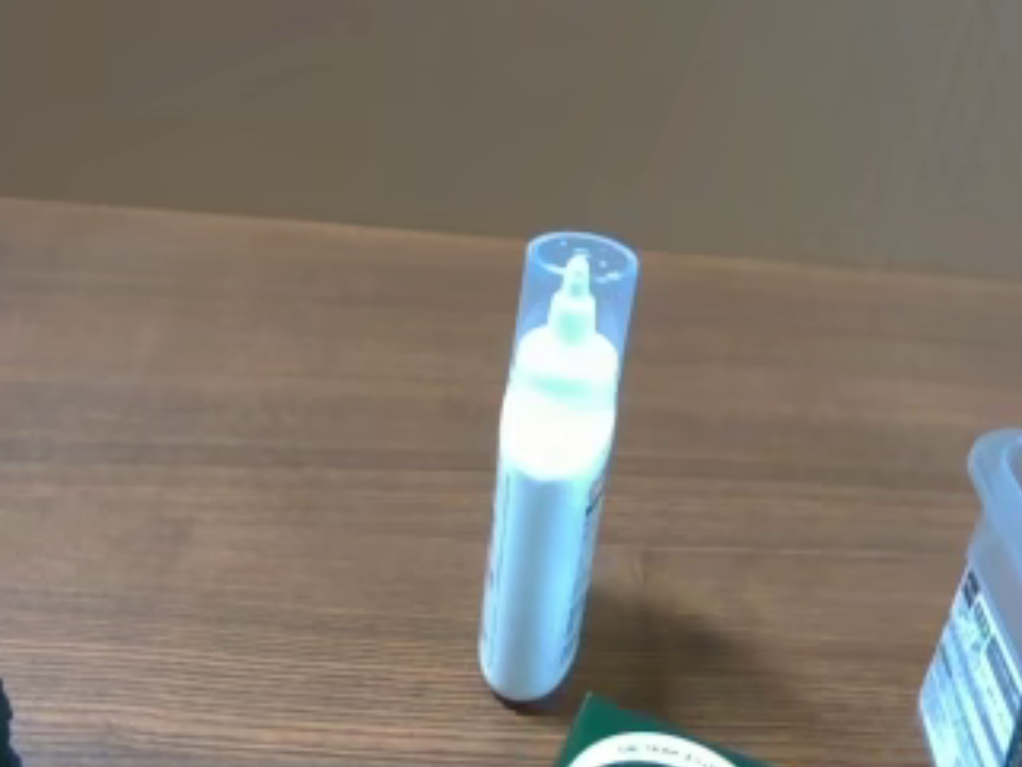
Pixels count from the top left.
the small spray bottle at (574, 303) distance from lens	0.271m
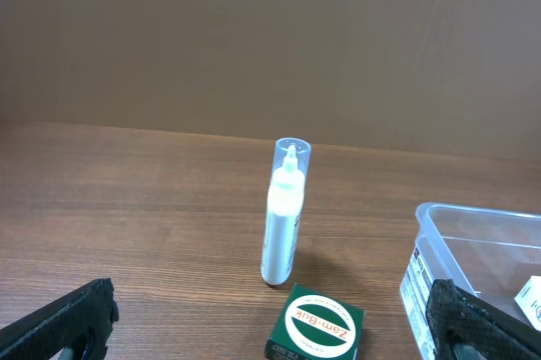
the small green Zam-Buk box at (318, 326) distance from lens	0.256m
